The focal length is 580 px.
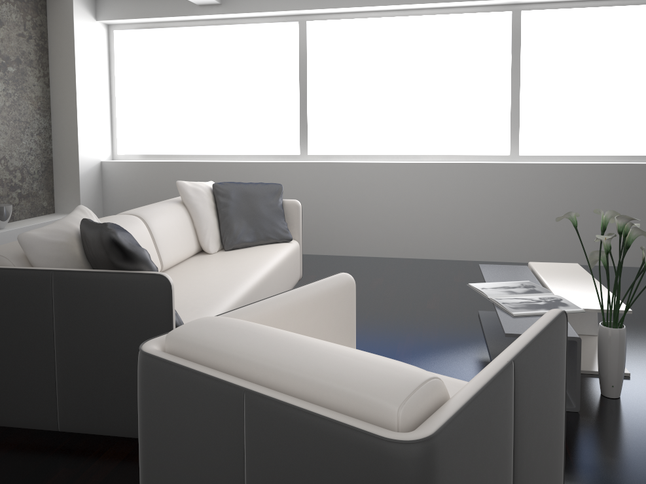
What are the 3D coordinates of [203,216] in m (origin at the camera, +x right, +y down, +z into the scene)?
(-0.78, -0.17, 3.79)

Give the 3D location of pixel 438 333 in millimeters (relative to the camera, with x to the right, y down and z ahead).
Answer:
(660, 517, 3366)

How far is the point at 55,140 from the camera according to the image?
17.8ft

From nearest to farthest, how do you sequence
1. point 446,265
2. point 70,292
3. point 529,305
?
point 70,292
point 529,305
point 446,265

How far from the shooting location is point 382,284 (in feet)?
14.5

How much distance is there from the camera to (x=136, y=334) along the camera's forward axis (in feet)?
6.92

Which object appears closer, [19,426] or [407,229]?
[19,426]

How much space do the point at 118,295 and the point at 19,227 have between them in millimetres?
3187

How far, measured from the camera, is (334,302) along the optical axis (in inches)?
77.0

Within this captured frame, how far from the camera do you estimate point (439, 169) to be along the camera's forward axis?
5.07m

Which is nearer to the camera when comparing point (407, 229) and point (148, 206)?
point (148, 206)

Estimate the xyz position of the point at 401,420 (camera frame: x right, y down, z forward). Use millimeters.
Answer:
(134, 301, 1024)

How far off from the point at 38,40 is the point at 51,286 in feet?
13.0

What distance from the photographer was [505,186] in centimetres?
498

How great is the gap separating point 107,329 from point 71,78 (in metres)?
3.98

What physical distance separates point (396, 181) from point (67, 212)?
3.15m

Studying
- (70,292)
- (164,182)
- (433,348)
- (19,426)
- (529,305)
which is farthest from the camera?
(164,182)

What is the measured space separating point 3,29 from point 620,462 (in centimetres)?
524

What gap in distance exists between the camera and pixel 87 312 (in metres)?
2.13

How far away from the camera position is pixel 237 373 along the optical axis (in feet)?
4.08

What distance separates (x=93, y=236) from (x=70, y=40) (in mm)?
3797

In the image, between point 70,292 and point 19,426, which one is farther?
point 19,426

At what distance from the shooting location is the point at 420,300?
4.00 meters
